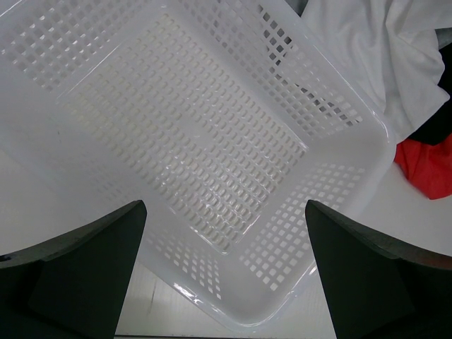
<question>Down or up in the picture: which way must the red garment at (426, 164) go to end up at the white lattice basket at (206, 109)?</question>
<answer>up</answer>
<question>Would the fingertips overshoot the level of the red garment at (426, 164) were the gripper moved 36 cm forward along its axis? Yes or no?</question>
<answer>yes</answer>
<question>Is the white lattice basket at (206, 109) found to the left or right of the red garment at (426, 164) in this wrist-cam image?</question>
<answer>left</answer>
